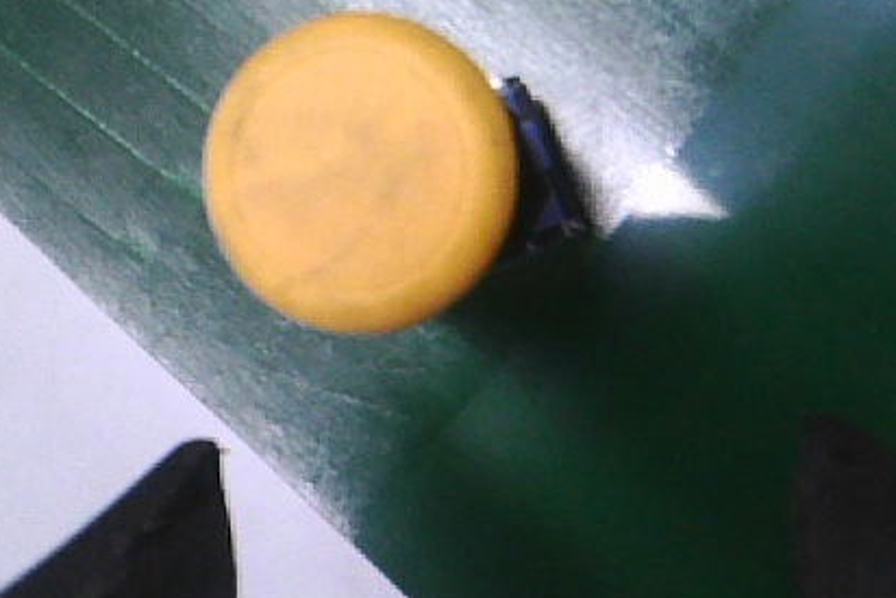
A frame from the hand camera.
true width of the yellow button at column 362, row 159: 4.2 centimetres
the green conveyor belt at column 879, row 214 z distance from camera: 18.9 centimetres
depth reading for the yellow button at column 362, row 159: 13.9 centimetres
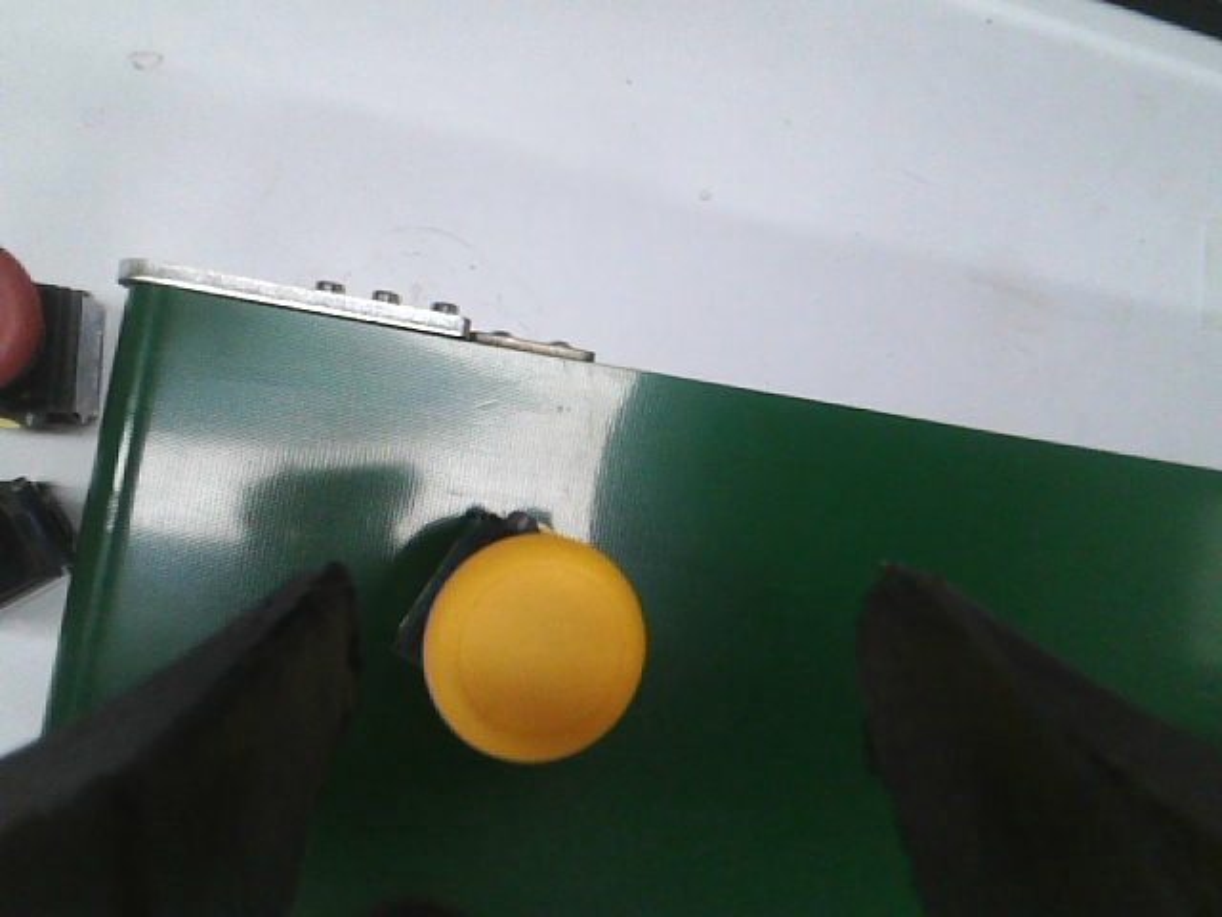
the yellow button at column 537, row 625 z distance from camera: 16.3 centimetres
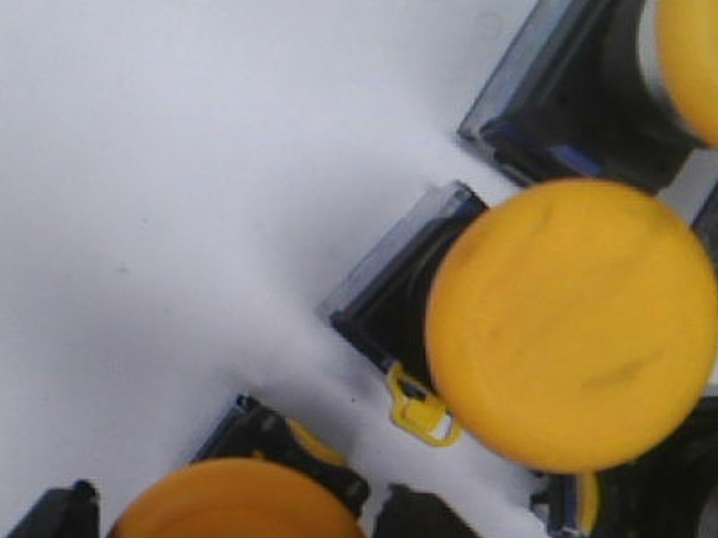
the yellow button at column 573, row 318 z distance from camera: 11.4 centimetres
